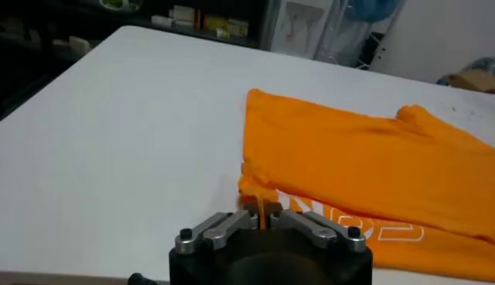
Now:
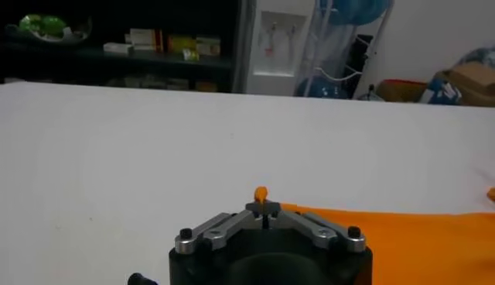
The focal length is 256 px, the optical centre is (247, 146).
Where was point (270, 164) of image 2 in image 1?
[271, 81]
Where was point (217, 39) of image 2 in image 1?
[246, 23]
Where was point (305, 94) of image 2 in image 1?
hidden
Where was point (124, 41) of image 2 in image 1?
[168, 15]
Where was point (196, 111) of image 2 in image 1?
[232, 54]
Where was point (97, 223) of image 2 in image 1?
[187, 85]
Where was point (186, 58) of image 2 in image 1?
[219, 35]
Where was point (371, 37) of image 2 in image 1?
[383, 35]
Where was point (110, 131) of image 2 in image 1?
[186, 55]
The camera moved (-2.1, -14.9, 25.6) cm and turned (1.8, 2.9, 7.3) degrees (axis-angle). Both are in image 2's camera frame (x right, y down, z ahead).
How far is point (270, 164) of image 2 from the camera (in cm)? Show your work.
Same point in image 1: (271, 81)
Lens distortion: small
Corrected for the turn = (271, 81) rotated by (-1.8, -2.9, -7.3) degrees = (250, 88)
Disparity in y = 88 - 164 = -76 px
Pixels from centre = 88 - 146 = -58 px
Depth = (focal length * move down - pixels from centre * move ahead) / disparity = (256 * (-14.9) - (-58) * 25.6) / (-76) = (-3814.4 - (-1484.8)) / (-76) = -2329.6 / (-76) = 30.7 cm
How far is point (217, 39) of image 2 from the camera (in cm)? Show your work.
Same point in image 1: (246, 23)
Lens distortion: small
Corrected for the turn = (246, 23) rotated by (-1.8, -2.9, -7.3) degrees = (218, 34)
Disparity in y = 34 - 39 = -5 px, too small to triangulate
Estimated depth: about 152.1 cm
